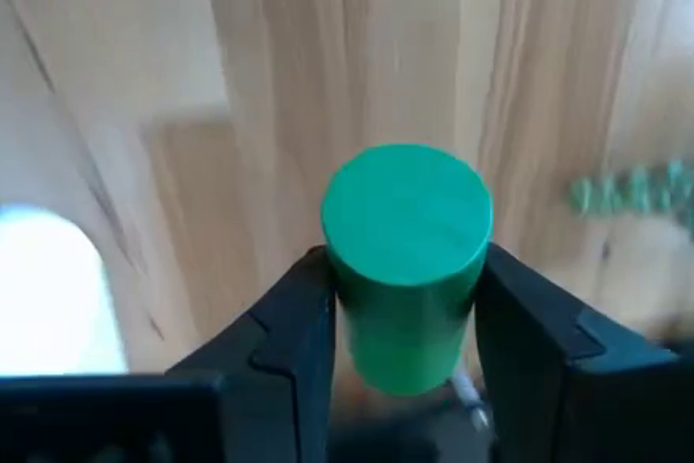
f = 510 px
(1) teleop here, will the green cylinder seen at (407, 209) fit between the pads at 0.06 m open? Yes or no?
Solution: yes
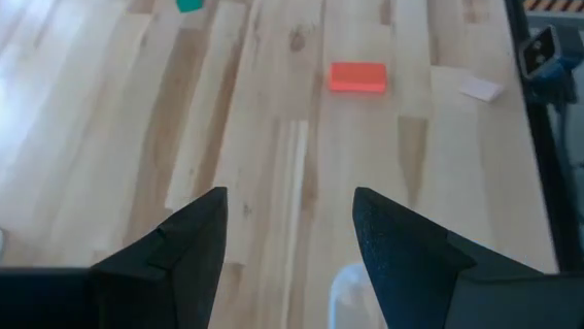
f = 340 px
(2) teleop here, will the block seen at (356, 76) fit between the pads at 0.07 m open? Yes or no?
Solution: yes
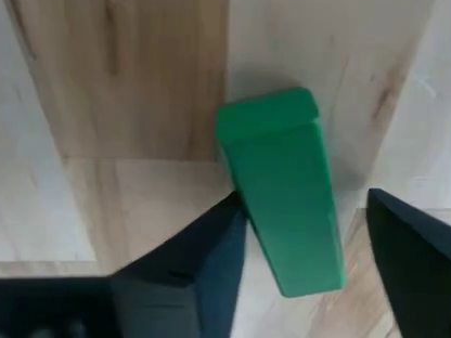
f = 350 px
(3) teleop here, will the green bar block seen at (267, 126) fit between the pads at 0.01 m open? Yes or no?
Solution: no
